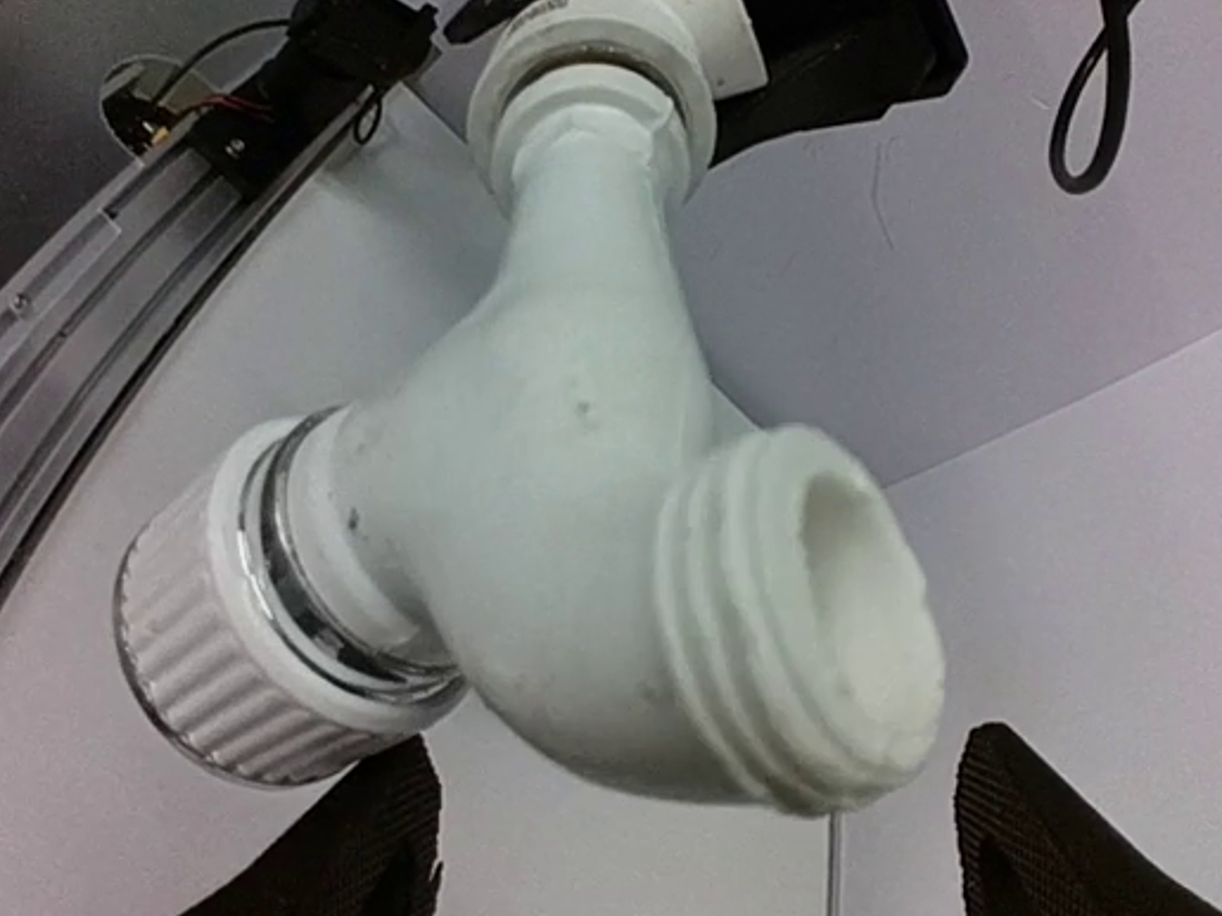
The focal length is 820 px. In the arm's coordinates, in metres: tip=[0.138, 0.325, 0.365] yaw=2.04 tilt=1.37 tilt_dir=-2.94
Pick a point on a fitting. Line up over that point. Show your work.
Fitting: at (276, 627)
Spot straight below the gripper: (74, 820)
Offset right in the picture ≈ -0.055 m (measured in the arm's xy plane; from this camera angle, the point appears right of the landing spot)
Offset up in the picture ≈ 0.000 m
Picture right, in the arm's axes = (cos(yaw), sin(yaw)) = (cos(2.04), sin(2.04)) = (-0.452, 0.892)
Picture up, in the arm's axes = (-sin(yaw), cos(yaw)) = (-0.892, -0.452)
Move = offset right × picture right + offset up × picture up = -0.055 × (-0.452, 0.892) + 0.000 × (-0.892, -0.452) = (0.025, -0.049) m
New position = tip + move = (0.138, 0.325) + (0.025, -0.049) = (0.163, 0.276) m
Distance to move = √(0.025² + (-0.049)²) = 0.055 m
Already lined up (within 0.02 m)? 0.055 ≥ 0.02, so no
